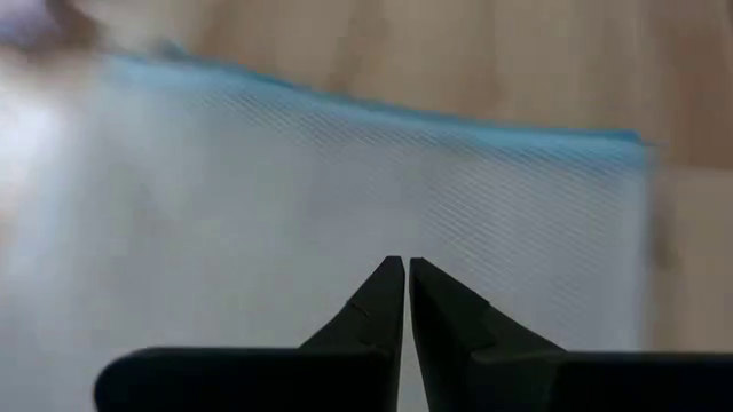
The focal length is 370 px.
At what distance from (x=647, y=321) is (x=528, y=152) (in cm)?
9.9

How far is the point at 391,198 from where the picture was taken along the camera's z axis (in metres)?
0.202

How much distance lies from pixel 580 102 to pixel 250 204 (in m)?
0.197

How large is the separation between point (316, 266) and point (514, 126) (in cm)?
13.5

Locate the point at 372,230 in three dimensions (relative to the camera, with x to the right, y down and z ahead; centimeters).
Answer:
(0.2, 1.1, 19.7)

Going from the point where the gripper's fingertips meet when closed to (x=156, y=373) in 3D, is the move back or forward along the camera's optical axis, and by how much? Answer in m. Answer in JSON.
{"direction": "back", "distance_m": 0.076}

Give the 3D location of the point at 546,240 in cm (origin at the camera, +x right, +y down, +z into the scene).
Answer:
(9.0, 1.6, 18.7)

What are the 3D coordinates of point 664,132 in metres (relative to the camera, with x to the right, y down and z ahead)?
(0.160, -0.042, 0.199)

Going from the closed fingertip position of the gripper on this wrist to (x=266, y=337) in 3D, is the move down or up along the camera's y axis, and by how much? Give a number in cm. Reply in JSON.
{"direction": "down", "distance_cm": 4.4}

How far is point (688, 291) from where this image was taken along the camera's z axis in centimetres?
17.2

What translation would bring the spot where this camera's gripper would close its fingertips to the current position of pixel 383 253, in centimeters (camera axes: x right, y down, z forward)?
(-0.3, 0.4, 8.3)

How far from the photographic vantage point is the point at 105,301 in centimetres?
19.5

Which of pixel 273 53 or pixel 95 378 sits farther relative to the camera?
pixel 273 53

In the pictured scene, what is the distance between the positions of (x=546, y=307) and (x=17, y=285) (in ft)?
0.920

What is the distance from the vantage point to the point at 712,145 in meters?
0.194

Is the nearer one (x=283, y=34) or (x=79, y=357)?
(x=79, y=357)

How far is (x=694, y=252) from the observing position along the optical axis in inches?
6.97

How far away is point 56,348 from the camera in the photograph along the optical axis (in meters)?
0.189

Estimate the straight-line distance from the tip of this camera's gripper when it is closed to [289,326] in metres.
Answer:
0.097

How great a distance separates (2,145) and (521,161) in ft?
1.056

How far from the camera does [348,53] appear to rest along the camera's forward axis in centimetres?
23.9

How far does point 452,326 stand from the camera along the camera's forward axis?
66 mm

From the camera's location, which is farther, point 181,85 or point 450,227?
point 181,85

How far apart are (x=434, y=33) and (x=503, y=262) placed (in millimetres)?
151

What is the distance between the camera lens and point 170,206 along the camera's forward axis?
8.34 inches
